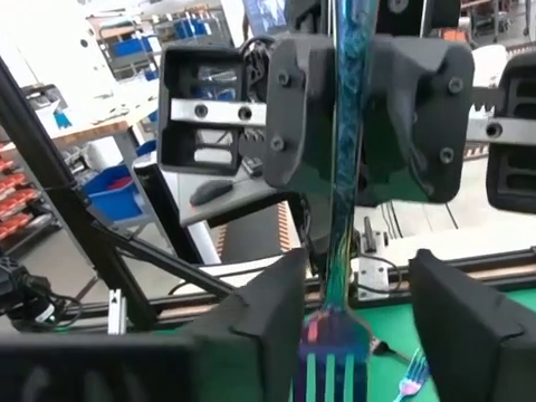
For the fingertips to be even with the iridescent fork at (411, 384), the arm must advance 25.2 centimeters.
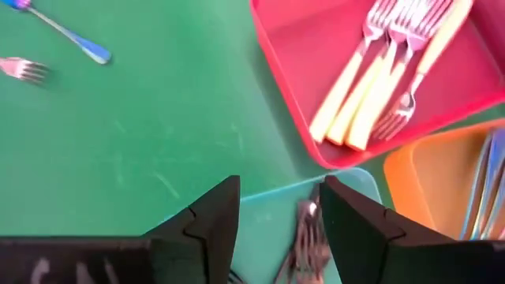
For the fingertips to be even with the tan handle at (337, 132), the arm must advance 15.9 centimeters.
